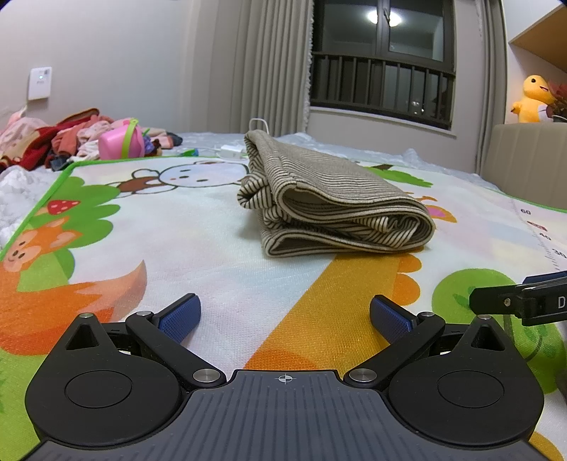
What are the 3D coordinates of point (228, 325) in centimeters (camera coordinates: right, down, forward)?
(-3.0, 4.8, 13.3)

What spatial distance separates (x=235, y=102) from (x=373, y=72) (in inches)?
49.89

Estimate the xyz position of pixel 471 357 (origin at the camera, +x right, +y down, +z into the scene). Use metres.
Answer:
(0.052, 0.034, 0.054)

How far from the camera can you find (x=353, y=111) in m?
2.00

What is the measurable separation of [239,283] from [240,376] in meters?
0.11

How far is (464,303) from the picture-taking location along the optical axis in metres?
0.16

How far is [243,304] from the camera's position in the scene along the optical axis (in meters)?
0.15

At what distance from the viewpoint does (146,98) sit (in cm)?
133.0

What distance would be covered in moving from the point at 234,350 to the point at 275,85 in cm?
234.5

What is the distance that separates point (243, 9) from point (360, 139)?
166.5cm

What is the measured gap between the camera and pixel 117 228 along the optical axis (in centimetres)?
21.9

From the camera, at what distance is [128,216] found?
0.810ft

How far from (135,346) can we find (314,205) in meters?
0.15

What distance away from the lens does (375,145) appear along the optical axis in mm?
2040

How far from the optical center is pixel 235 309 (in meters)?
0.14

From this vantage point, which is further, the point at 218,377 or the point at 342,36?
the point at 342,36

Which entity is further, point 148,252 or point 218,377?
point 148,252

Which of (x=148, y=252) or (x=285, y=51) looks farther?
(x=285, y=51)

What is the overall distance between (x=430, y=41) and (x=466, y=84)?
1.619ft

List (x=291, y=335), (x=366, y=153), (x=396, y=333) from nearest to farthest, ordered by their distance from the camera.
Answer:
(x=396, y=333) → (x=291, y=335) → (x=366, y=153)

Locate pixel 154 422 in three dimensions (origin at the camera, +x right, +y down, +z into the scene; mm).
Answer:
(-28, 40, 41)

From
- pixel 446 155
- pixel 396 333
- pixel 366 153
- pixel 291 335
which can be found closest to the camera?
pixel 396 333

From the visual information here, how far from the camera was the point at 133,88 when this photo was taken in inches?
47.88
